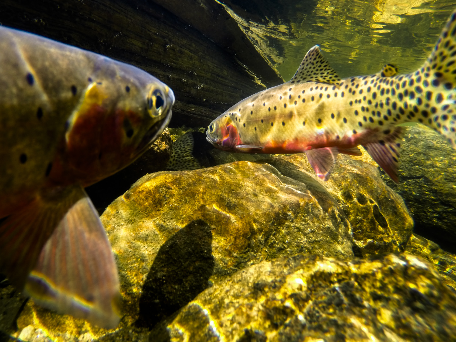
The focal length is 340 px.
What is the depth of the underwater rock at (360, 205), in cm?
39.6
